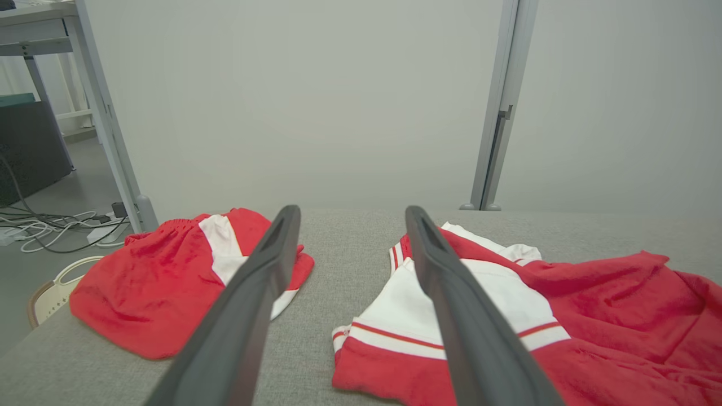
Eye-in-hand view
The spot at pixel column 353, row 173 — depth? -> Close to 73.0cm.
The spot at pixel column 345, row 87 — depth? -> Close to 64.3cm.
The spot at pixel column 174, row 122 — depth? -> Close to 70.3cm.
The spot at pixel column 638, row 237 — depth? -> Close to 36.5cm.
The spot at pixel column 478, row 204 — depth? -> Close to 74.9cm.
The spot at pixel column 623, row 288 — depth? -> Close to 23.8cm.
